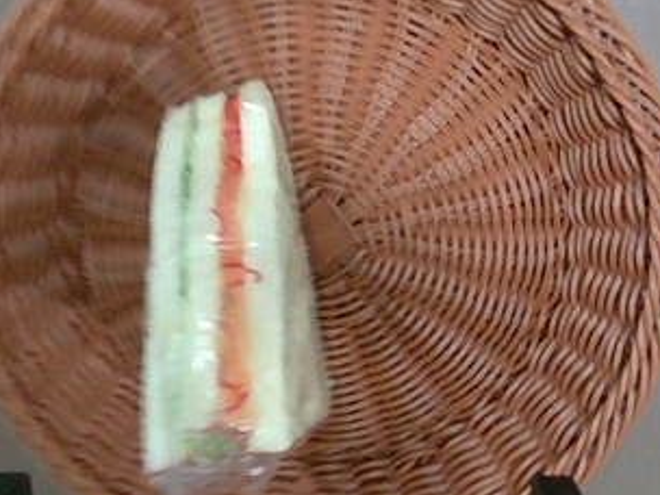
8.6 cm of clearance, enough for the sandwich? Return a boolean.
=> true
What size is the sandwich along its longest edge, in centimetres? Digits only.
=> 15.3
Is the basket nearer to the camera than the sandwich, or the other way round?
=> sandwich
